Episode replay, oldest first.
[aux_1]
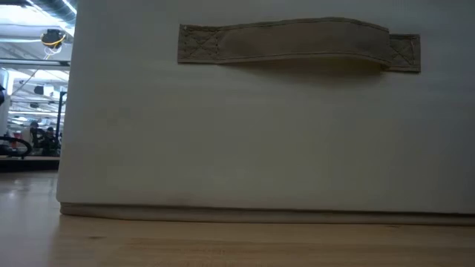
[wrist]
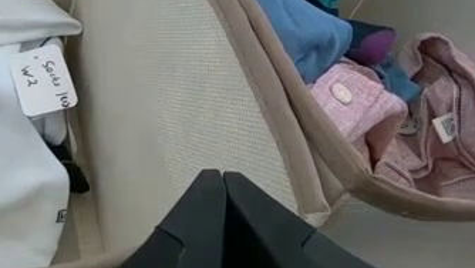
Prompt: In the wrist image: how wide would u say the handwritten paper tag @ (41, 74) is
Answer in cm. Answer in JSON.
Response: {"estimate_cm": 3.8}

